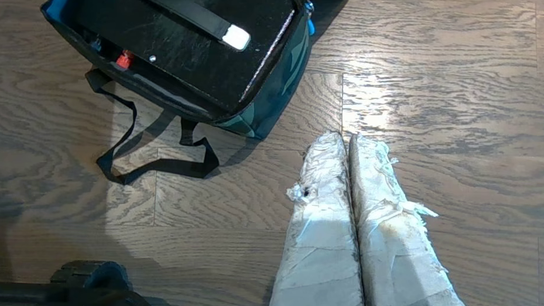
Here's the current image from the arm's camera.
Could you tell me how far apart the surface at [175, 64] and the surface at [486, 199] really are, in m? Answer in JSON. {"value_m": 0.499}
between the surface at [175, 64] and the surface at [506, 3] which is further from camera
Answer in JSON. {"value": "surface at [506, 3]"}
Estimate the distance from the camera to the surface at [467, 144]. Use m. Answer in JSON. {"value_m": 0.577}
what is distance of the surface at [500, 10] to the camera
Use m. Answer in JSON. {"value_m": 0.595}
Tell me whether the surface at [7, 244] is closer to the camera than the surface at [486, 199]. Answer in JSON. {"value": false}
